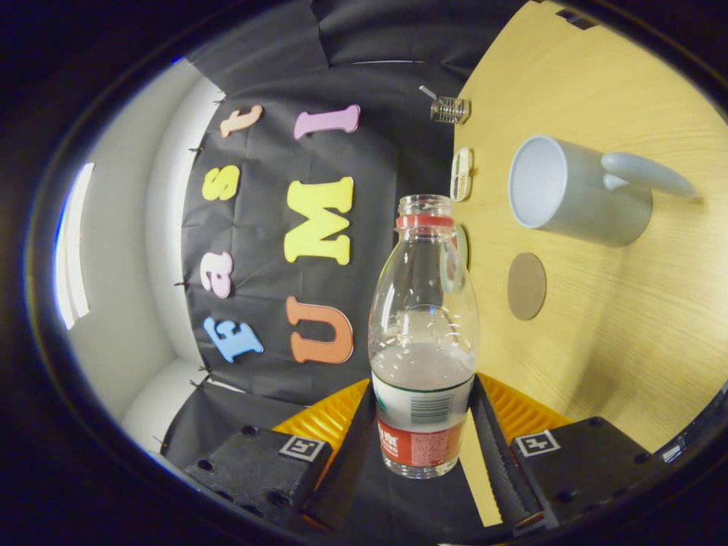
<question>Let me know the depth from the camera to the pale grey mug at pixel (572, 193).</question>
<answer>approximately 0.094 m</answer>
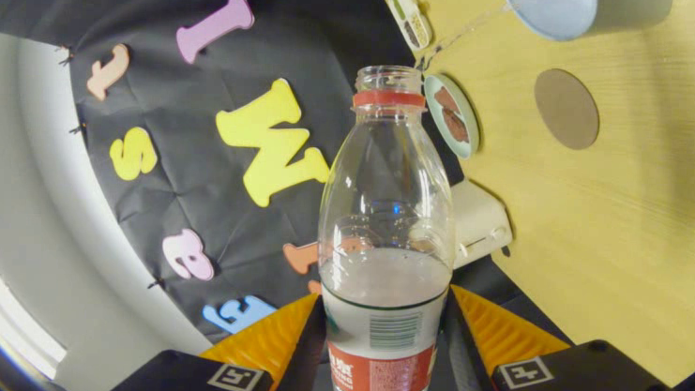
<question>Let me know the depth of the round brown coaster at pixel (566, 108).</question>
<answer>approximately 0.266 m</answer>
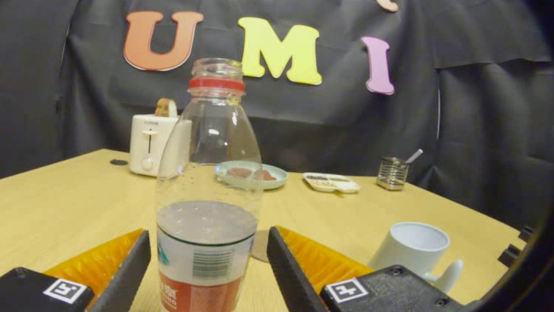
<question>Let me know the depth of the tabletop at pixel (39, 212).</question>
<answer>approximately 0.214 m</answer>
